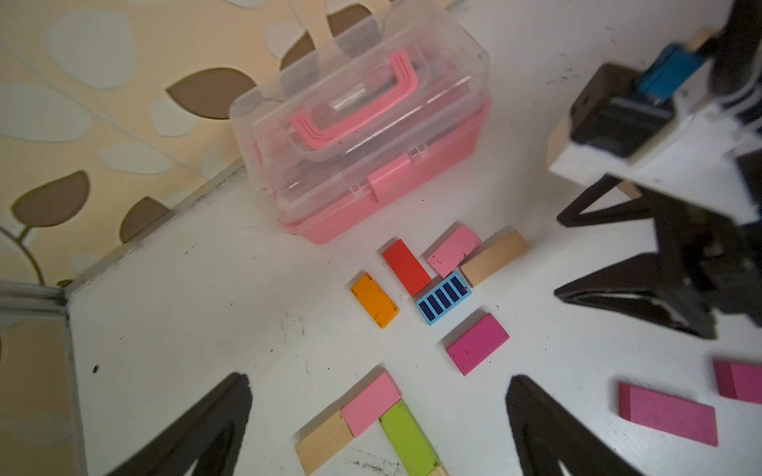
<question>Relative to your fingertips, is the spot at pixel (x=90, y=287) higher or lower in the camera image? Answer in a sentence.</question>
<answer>In the camera image, the spot at pixel (x=90, y=287) appears higher than the fingertips.</answer>
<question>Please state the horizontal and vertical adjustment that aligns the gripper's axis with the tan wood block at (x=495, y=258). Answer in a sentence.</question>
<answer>The gripper should go 12.6 cm to the right and 6.3 cm down.</answer>
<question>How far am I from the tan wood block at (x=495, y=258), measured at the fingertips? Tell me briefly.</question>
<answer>23.5 cm in a straight line.</answer>
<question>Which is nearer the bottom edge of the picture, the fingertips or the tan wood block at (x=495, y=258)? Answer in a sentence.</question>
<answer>The fingertips are nearer the bottom of the picture than the tan wood block at (x=495, y=258).</answer>
